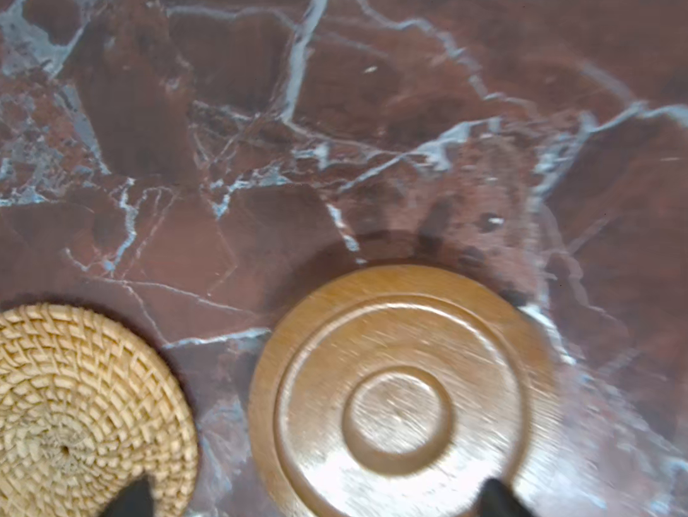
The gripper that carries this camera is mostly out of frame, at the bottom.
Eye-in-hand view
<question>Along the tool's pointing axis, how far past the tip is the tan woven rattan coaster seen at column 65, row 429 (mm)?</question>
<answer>That'd be 58mm.</answer>
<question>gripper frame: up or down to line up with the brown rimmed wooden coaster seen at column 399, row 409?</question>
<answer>You'd move down.</answer>
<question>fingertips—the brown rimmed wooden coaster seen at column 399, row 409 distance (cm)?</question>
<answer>About 6.7cm.</answer>
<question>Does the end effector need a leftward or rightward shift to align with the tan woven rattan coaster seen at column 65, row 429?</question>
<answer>left</answer>
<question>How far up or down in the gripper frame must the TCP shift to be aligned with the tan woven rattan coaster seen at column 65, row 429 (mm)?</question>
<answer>You'd move 41mm down.</answer>
